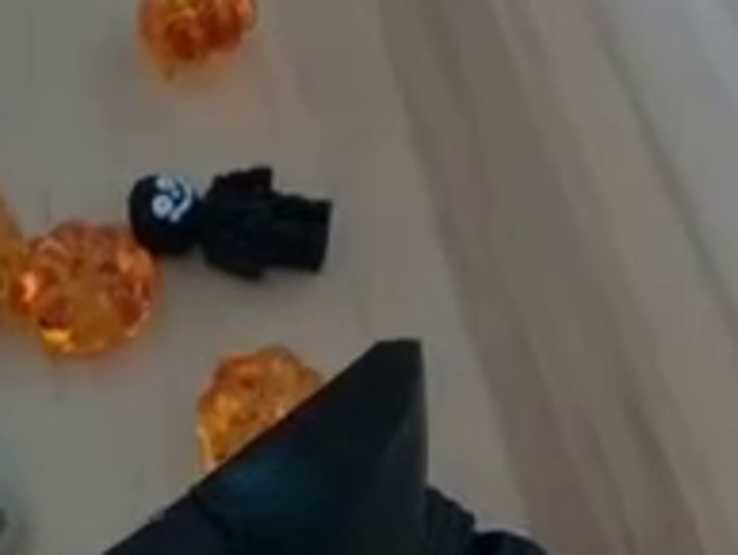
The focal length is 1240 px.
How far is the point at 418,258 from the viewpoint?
0.23m

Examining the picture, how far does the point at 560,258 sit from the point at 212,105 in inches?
2.89

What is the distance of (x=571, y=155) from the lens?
0.811 feet

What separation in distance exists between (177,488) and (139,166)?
0.211 ft

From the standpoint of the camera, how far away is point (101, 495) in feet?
0.64

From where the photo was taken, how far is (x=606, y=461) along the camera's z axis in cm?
20.8

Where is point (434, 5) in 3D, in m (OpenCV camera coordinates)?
(0.015, -0.059, 0.269)

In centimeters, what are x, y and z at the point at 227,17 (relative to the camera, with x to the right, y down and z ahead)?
(-2.7, -5.1, 24.4)

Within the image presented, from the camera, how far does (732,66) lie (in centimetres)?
26.9

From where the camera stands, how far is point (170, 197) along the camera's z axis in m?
0.22

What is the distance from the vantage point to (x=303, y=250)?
219 millimetres

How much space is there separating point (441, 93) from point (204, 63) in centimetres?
4.8

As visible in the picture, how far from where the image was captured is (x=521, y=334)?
0.22 metres

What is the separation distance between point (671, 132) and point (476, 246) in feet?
0.18

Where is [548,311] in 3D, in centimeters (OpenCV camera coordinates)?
(3.3, 0.6, 22.5)

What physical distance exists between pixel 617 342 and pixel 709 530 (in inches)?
1.45

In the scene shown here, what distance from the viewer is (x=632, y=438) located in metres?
0.21
